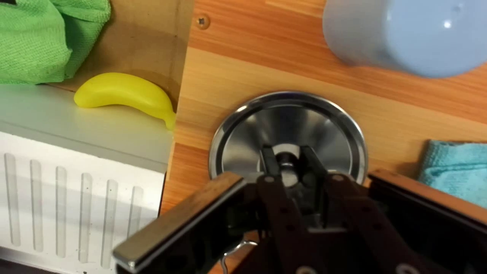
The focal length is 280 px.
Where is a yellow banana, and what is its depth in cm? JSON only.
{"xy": [114, 88], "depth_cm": 25.5}
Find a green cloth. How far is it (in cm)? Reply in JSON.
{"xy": [50, 29], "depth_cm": 21.2}
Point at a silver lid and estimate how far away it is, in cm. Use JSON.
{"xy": [286, 120], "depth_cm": 16.7}
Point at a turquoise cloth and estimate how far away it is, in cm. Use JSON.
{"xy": [454, 172], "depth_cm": 16.0}
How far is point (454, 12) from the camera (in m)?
0.081
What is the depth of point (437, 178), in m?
0.159
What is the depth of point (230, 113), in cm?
16.7
